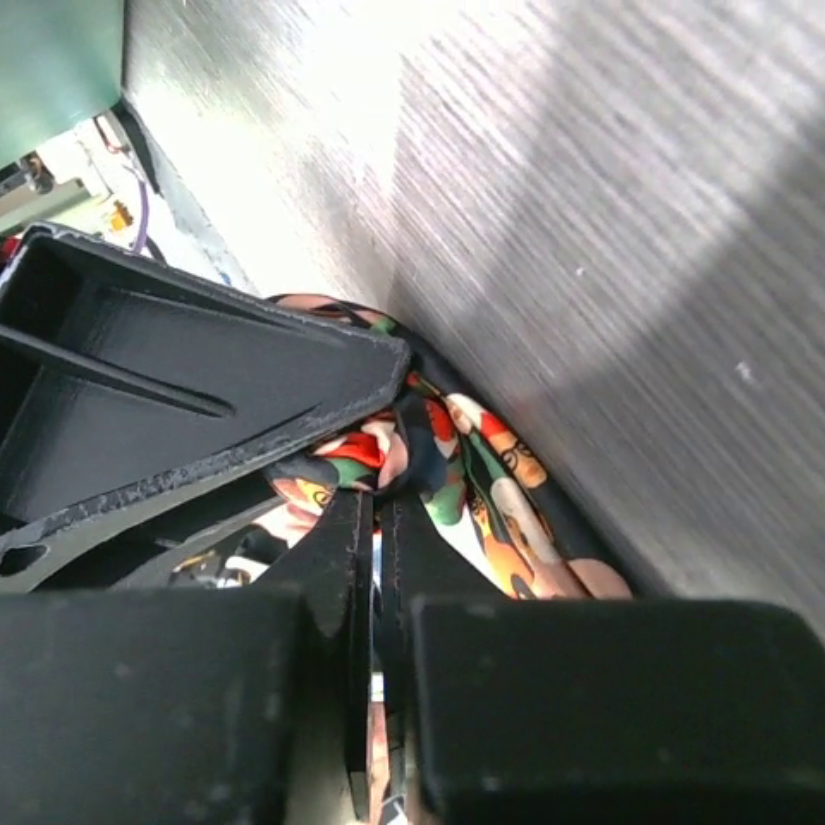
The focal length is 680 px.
Q: Is it a move to the right to line the TCP up with the fabric at pixel 437,446? Yes or no?
A: Yes.
